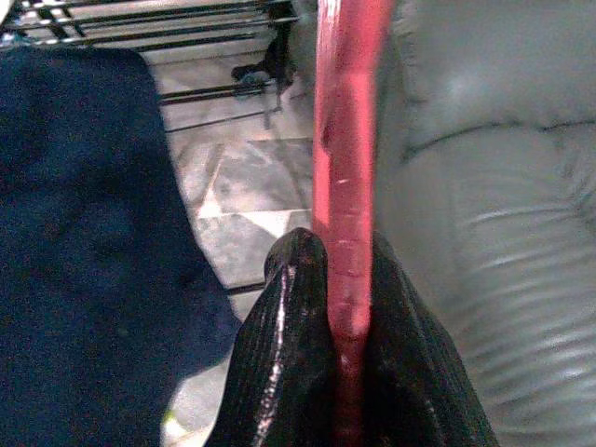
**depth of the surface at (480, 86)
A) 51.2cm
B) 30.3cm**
A

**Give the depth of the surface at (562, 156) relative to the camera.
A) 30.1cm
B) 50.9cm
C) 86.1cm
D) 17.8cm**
B

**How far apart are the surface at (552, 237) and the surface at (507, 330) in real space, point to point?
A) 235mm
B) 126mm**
B

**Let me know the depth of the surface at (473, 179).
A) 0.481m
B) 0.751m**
A

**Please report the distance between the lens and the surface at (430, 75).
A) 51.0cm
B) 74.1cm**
A

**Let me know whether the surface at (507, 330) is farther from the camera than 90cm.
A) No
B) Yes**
A

